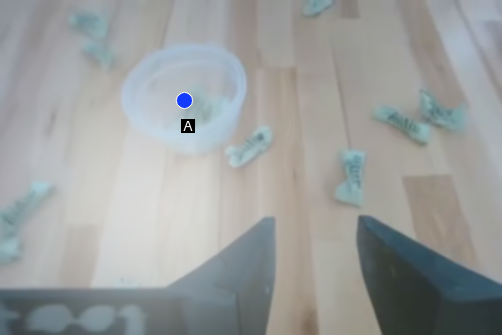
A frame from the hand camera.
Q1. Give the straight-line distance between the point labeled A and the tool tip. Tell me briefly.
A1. The separation between the fingertips and the point labeled A measures 10.6 in.

